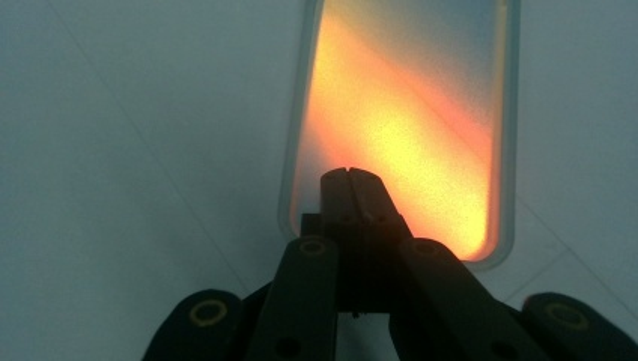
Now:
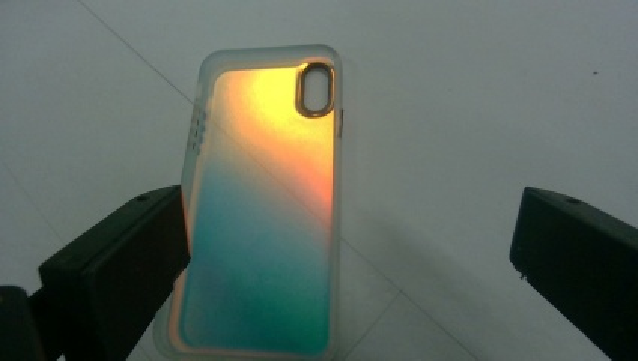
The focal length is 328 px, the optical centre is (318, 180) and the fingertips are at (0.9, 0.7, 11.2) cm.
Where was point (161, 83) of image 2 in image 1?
out of view
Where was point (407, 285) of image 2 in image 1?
[577, 243]
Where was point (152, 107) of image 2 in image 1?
out of view
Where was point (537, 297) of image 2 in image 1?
out of view
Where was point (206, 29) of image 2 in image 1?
out of view
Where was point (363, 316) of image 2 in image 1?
[514, 273]
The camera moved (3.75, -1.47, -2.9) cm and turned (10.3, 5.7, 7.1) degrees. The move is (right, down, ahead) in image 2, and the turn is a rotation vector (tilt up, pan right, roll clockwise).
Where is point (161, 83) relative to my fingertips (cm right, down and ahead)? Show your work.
In image 1: out of view, so can't triangulate
Estimated depth: about 18.0 cm
Right of the camera = (x - centre x) * depth / focal length = (161 - 318) * 18.0 / 328 = -8.6 cm
Down from the camera = (y - centre y) * depth / focal length = (83 - 180) * 18.0 / 328 = -5.3 cm
Offset = (right, down, depth) - fingertips = (-8.6, -5.3, 18.0) - (0.9, 0.7, 11.2) = (-9.5, -6.0, 6.8) cm
If I closed now, would that point be between the fingertips? no
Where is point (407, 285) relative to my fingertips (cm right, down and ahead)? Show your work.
In image 1: (577, 243)
Lens distortion: small
With the camera's turn undone = (577, 243) rotated by (-10.3, -5.7, -7.1) degrees = (546, 270)
Disparity in x = 546 - 407 = 139 px
Pixels from centre = 546 - 318 = 228 px
Depth = (focal length * move right - pixels from centre * move ahead) / disparity = (328 * 3.75 - 228 * (-2.9)) / 139 = (1230 - (-661.2)) / 139 = 1891.2 / 139 = 13.6 cm
Right of the camera = (x - centre x) * depth / focal length = (407 - 318) * 13.6 / 328 = 3.7 cm
Down from the camera = (y - centre y) * depth / focal length = (285 - 180) * 13.6 / 328 = 4.4 cm
Offset = (right, down, depth) - fingertips = (3.7, 4.4, 13.6) - (0.9, 0.7, 11.2) = (2.8, 3.7, 2.4) cm
If I closed now, would that point be between the fingertips? no
